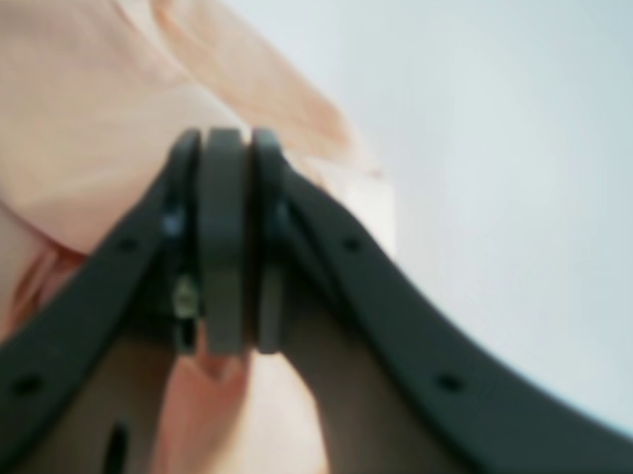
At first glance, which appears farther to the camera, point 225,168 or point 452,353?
point 225,168

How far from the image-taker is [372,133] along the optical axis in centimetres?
25.3

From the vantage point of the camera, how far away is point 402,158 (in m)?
0.250

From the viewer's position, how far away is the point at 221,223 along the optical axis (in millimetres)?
90

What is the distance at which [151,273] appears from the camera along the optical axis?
0.259 feet

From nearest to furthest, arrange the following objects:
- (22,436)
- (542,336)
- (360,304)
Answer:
(22,436) → (360,304) → (542,336)

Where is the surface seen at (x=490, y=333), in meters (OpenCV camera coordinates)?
(0.068, 0.038, 0.229)

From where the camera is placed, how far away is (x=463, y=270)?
0.235m

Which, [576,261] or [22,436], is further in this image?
[576,261]

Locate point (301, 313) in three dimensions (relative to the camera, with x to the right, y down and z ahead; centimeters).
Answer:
(-0.3, 1.3, 9.1)

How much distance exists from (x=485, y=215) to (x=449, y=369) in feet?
0.615

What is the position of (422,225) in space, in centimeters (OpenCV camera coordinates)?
(4.5, -0.6, 24.1)

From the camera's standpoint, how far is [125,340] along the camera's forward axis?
0.069 meters

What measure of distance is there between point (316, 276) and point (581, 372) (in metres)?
0.180

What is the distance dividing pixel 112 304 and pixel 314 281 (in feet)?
0.100

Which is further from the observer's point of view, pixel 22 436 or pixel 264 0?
pixel 264 0

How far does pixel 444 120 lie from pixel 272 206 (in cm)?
18.1

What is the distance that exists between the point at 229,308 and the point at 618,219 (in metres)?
0.201

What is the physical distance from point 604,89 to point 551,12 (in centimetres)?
4.6

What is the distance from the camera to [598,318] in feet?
0.755

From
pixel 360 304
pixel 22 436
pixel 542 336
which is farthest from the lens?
pixel 542 336

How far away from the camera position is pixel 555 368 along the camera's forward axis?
22.5cm

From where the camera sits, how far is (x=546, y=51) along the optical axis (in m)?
0.261
